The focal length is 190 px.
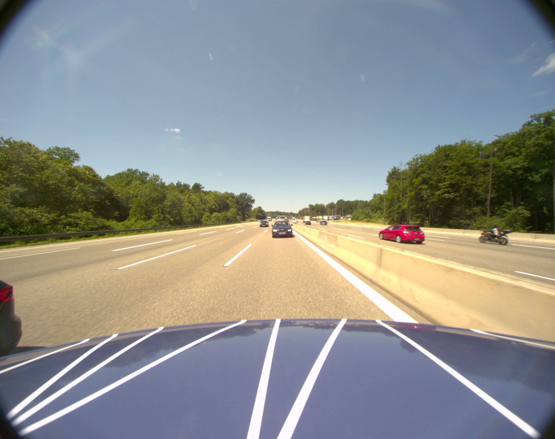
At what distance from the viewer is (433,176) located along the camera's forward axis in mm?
60322

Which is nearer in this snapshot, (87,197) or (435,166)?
(87,197)

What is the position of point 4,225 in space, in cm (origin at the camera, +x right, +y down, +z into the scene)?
(-2488, 34, 1767)

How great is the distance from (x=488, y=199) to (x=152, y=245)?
7788cm

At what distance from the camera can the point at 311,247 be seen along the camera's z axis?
11.4 m

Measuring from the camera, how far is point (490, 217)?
50542mm

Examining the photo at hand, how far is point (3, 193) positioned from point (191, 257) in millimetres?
24895

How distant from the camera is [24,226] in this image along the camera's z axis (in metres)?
18.8

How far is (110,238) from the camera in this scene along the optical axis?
2183 cm

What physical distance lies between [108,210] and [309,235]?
167 ft

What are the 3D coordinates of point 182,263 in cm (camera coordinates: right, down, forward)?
(-391, 168, 790)

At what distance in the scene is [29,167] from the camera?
71.5ft

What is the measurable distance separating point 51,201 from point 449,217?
94444 millimetres

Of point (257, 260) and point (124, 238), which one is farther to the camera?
point (124, 238)

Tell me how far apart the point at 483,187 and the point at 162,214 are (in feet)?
263

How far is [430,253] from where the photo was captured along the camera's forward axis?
11.0 m

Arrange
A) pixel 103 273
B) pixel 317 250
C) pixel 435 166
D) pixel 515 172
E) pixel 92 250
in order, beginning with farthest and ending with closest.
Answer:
pixel 435 166, pixel 515 172, pixel 92 250, pixel 317 250, pixel 103 273

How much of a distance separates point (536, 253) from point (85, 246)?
101ft

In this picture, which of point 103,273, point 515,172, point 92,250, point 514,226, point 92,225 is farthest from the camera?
point 515,172

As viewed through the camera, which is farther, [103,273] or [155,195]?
[155,195]

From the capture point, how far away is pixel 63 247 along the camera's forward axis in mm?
13796

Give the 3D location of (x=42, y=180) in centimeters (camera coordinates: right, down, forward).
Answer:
(-2782, -483, 2295)

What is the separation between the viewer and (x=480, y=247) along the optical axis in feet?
47.8
